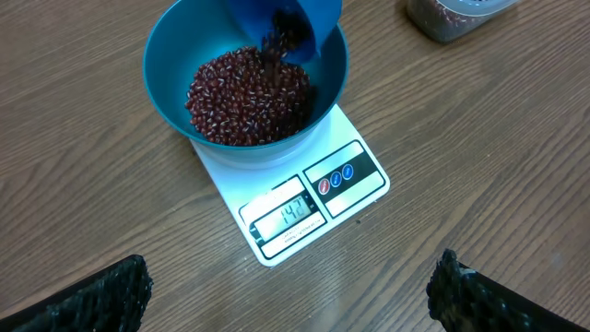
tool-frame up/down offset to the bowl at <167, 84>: Up 22 millimeters.
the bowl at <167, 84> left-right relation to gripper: Left.
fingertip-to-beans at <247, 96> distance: 213 millimeters.
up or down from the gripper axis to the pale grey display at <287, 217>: Down.
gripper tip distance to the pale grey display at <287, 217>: 193 millimeters.
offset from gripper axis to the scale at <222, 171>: Left 73 millimeters / down 62 millimeters.
